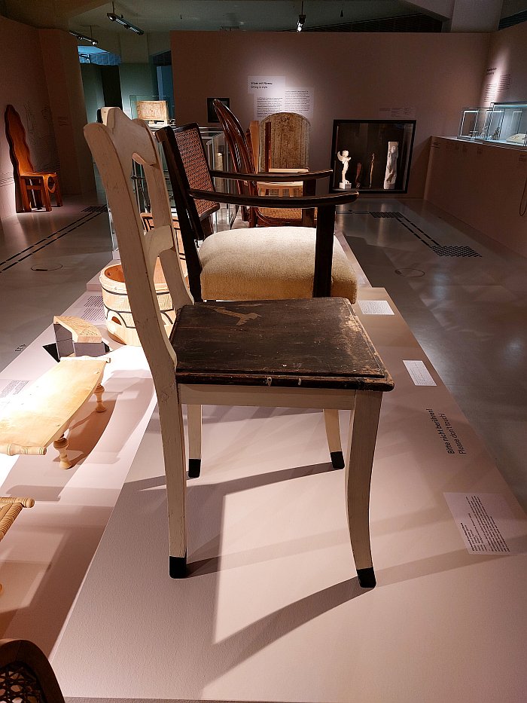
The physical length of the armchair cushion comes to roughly 48 cm.
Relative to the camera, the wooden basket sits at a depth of 272 cm.
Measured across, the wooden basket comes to 39 cm.
